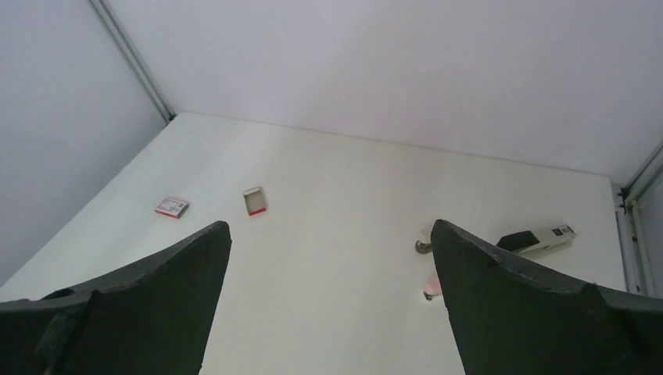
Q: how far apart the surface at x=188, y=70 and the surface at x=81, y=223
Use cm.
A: 45.0 cm
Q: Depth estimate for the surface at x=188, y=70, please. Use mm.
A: 873 mm
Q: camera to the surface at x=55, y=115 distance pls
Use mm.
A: 770 mm
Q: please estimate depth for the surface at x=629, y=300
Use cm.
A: 6.4 cm
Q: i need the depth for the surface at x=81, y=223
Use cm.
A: 77.3 cm
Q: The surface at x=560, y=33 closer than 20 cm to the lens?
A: no
